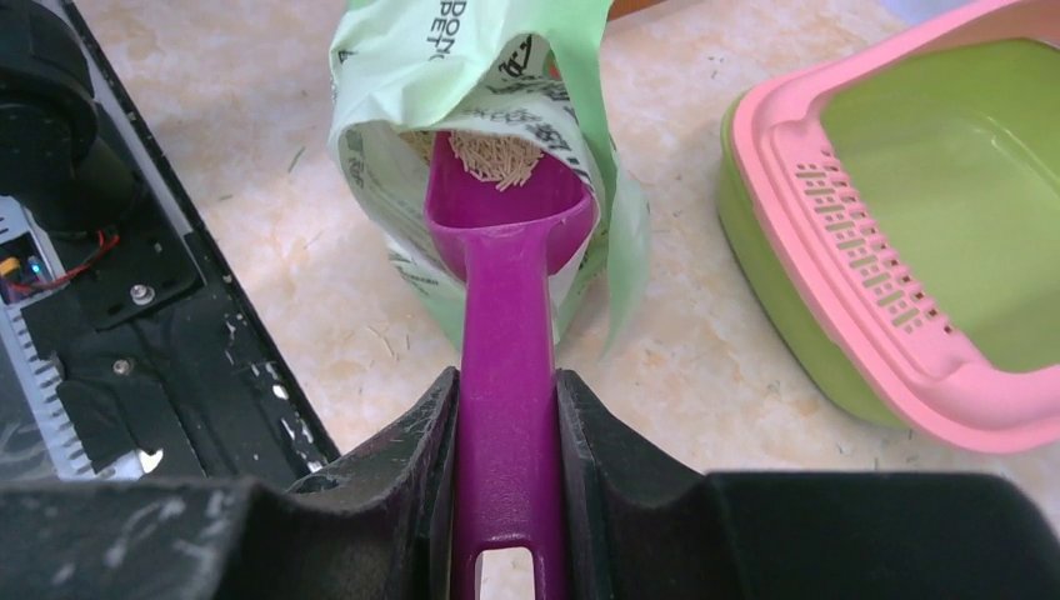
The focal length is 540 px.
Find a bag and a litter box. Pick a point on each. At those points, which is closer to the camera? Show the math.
Bag: pixel (443, 63), depth ≈ 20.3 cm
Litter box: pixel (889, 193), depth ≈ 46.7 cm
Depths: 20.3 < 46.7
Answer: bag
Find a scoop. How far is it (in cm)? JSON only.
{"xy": [509, 234], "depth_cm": 16.5}
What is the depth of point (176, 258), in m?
0.38
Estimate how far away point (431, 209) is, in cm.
18.1
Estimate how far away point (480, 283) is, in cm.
15.0
